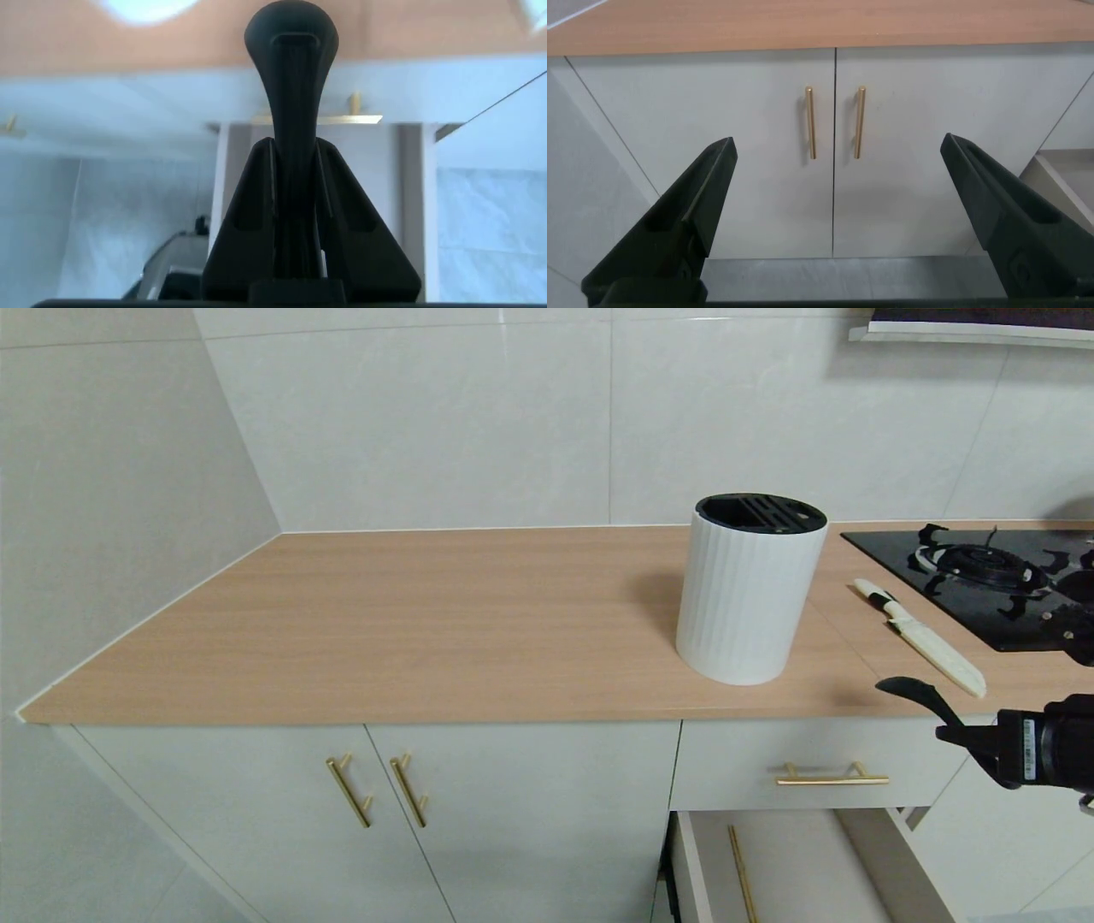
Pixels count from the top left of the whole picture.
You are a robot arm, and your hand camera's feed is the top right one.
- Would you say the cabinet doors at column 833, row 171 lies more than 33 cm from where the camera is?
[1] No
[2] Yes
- 2
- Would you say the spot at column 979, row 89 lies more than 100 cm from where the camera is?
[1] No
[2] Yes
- 1
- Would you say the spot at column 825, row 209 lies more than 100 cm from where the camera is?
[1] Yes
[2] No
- 2
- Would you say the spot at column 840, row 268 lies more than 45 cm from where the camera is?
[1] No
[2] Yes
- 2
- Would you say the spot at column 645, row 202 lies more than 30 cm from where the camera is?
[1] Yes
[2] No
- 1
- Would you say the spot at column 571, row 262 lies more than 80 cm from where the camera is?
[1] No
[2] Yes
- 1
